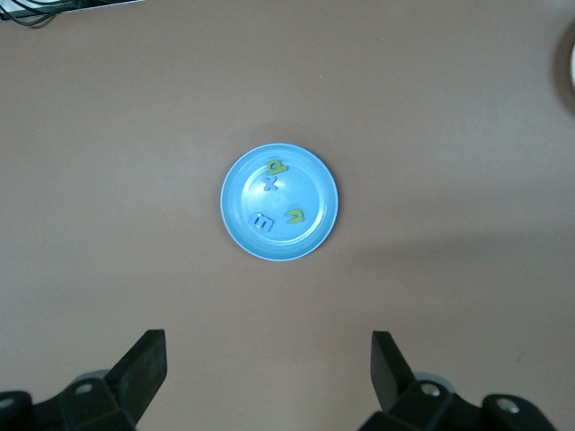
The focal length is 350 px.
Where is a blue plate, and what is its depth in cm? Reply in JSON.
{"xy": [278, 201], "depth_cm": 61.0}
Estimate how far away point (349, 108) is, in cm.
59.1
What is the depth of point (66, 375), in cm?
68.3
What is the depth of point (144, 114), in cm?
61.8
